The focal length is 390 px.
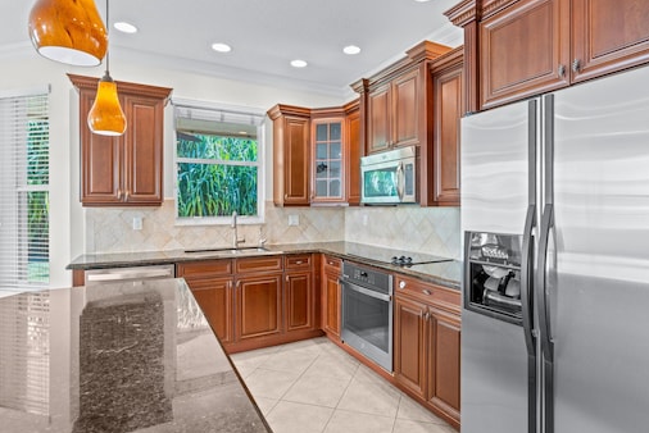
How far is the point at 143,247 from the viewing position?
3960 mm

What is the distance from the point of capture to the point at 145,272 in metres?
3.37

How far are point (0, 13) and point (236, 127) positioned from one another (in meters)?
2.05

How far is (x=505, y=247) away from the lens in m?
1.71

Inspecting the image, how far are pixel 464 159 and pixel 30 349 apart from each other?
6.07ft

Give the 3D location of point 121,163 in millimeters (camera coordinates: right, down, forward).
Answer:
(-1780, -472, 3571)

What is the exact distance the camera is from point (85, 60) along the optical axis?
131 centimetres

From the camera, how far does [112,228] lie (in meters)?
3.84

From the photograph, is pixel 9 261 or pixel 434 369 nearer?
pixel 434 369

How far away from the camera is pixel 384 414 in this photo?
2.63m

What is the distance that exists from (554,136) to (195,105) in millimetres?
3600

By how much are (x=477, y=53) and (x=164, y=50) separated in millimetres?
2976

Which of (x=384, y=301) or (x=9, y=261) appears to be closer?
(x=384, y=301)

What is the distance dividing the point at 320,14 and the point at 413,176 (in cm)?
143

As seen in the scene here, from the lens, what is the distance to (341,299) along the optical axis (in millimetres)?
3623

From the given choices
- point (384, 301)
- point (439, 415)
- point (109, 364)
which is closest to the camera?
point (109, 364)

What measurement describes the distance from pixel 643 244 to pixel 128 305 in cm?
192

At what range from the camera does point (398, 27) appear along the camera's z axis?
3171mm

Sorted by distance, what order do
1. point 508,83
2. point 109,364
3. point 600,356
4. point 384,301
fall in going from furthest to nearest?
point 384,301, point 508,83, point 600,356, point 109,364

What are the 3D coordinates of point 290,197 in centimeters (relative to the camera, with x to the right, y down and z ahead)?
(-36, -20, 429)

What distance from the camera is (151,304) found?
1.71 m

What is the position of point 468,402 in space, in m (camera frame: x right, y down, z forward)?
(0.73, 0.94, 1.95)

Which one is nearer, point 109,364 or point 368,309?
point 109,364
